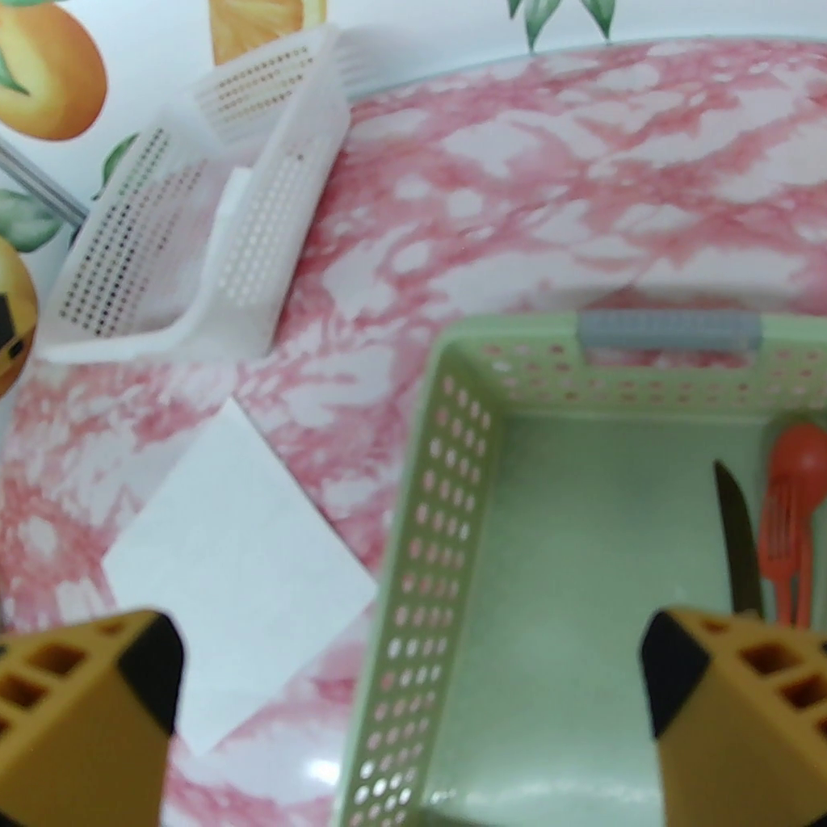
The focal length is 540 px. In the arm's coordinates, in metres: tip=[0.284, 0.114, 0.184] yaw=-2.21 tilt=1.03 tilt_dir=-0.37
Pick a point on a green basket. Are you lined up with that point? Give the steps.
Green basket: at (448, 453)
Going straight down, the gripper lands at: (567, 647)
Error right in the picture ≈ -0.039 m
Error up in the picture ≈ 0.093 m
Picture right, in the arm's axes = (cos(yaw), sin(yaw)) = (cos(-2.21), sin(-2.21)) = (-0.597, -0.803)
Picture up, in the arm's axes = (-sin(yaw), cos(yaw)) = (0.803, -0.597)
Move = error right × picture right + error up × picture up = -0.039 × (-0.597, -0.803) + 0.093 × (0.803, -0.597) = (0.098, -0.024) m
Target = tip + move = (0.284, 0.114) + (0.098, -0.024) = (0.382, 0.090) m
Distance to move = √(0.098² + (-0.024)²) = 0.101 m
Lined up (within 0.02 m)? 0.101 ≥ 0.02, so no
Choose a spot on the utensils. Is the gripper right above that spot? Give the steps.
Utensils: at (787, 532)
Going straight down, the gripper lands at: (567, 647)
Error right in the picture ≈ 0.117 m
Error up in the picture ≈ 0.035 m
Picture right, in the arm's axes = (cos(yaw), sin(yaw)) = (cos(-2.21), sin(-2.21)) = (-0.597, -0.803)
Picture up, in the arm's axes = (-sin(yaw), cos(yaw)) = (0.803, -0.597)
Move = error right × picture right + error up × picture up = 0.117 × (-0.597, -0.803) + 0.035 × (0.803, -0.597) = (-0.042, -0.115) m
Target = tip + move = (0.284, 0.114) + (-0.042, -0.115) = (0.242, -0.001) m
Distance to move = √((-0.042)² + (-0.115)²) = 0.122 m
Lined up (within 0.02 m)? 0.122 ≥ 0.02, so no
